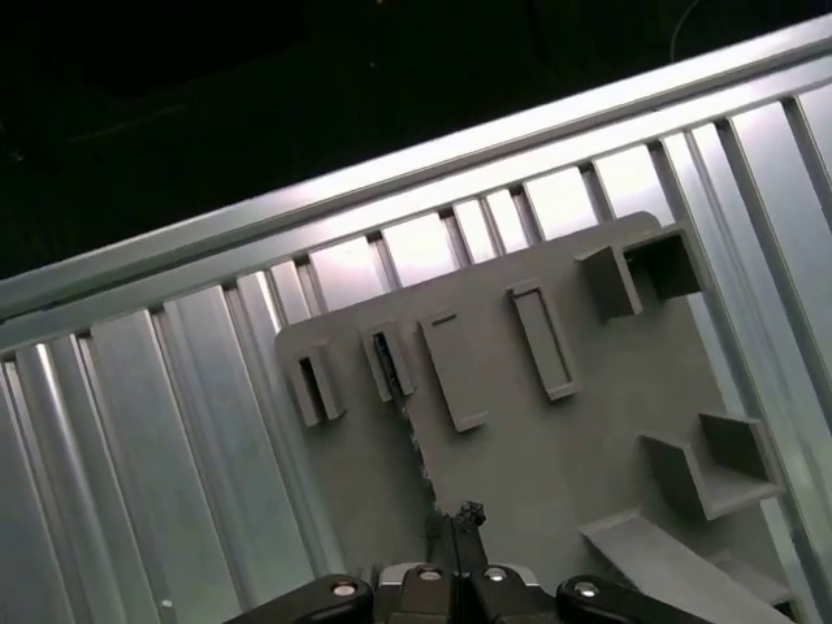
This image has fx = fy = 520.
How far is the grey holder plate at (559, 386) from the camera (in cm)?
26.3
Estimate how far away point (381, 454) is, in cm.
25.7
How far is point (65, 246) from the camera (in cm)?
104.5
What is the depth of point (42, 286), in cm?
26.2
